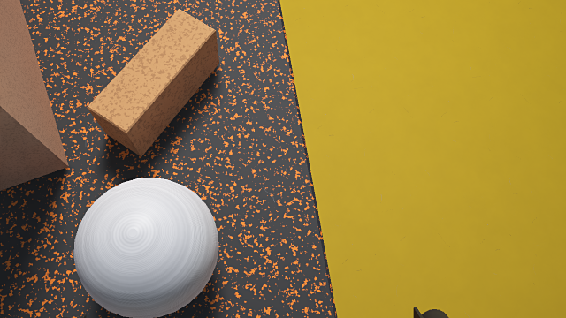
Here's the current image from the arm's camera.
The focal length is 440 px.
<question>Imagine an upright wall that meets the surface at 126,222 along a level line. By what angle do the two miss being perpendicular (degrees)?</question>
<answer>10</answer>
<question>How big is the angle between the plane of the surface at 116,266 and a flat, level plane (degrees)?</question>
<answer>24</answer>
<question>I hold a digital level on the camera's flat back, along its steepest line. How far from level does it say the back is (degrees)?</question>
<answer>21</answer>
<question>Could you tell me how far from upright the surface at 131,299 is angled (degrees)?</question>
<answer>40</answer>
